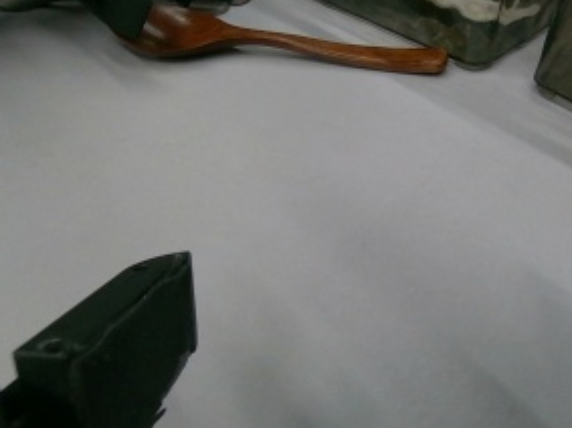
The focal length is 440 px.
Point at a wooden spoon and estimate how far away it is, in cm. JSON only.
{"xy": [180, 31], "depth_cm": 22.5}
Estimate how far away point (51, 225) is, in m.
0.165
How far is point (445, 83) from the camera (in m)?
0.205
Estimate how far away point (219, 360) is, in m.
0.127
